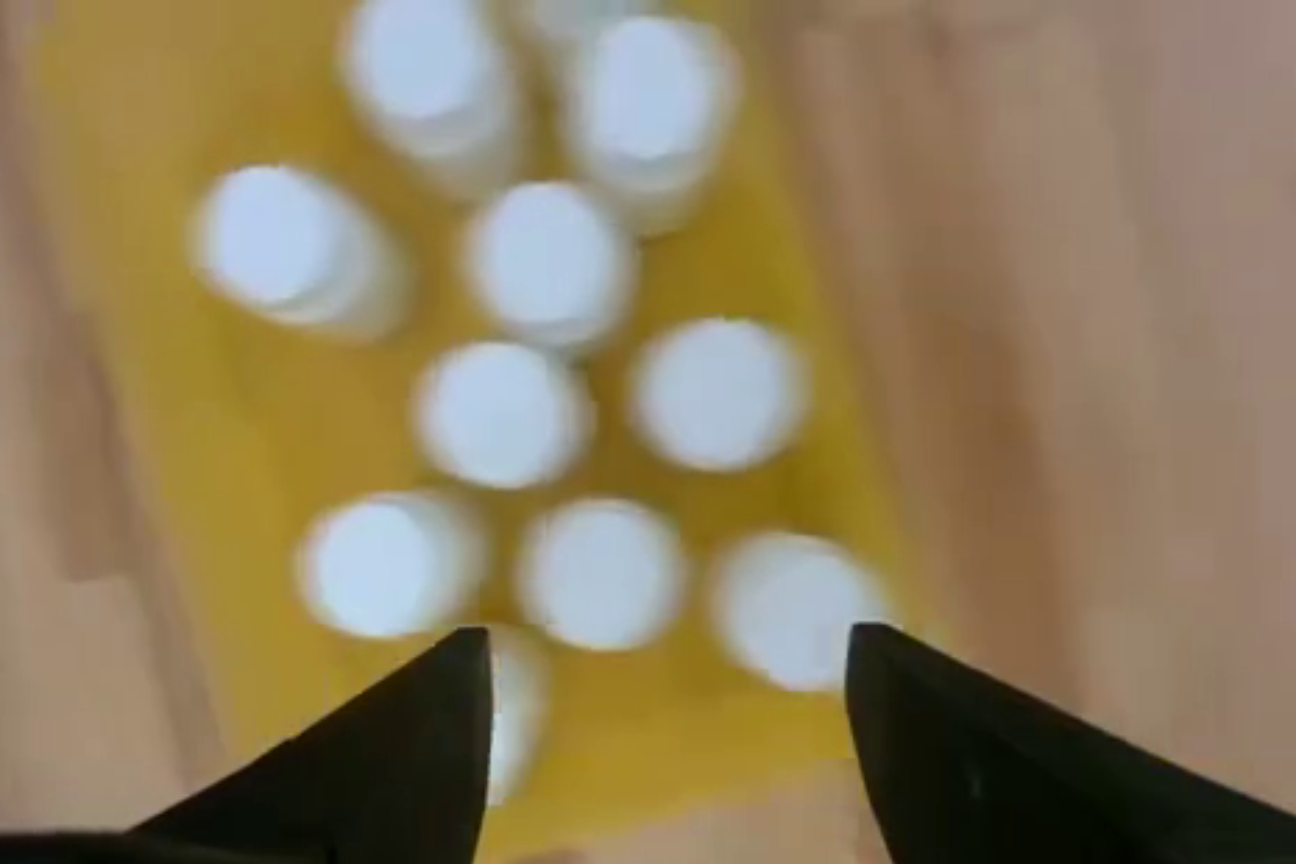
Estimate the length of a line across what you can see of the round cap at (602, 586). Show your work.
Actual size ≈ 3.8 cm
Opposite edges: (602, 500), (602, 650)
Apparent size = 650 − 500 = 150 px
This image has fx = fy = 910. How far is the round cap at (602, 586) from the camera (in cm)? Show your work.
Distance from the camera = focal length × actual size / apparent size = 910 × 3.8 / 150 = 23.1 cm
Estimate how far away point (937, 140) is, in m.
0.287
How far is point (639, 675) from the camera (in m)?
0.300
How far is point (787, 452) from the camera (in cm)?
29.4
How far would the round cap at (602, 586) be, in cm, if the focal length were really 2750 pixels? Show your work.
Distance from the camera = focal length × actual size / apparent size = 2750 × 3.8 / 150 = 69.7 cm
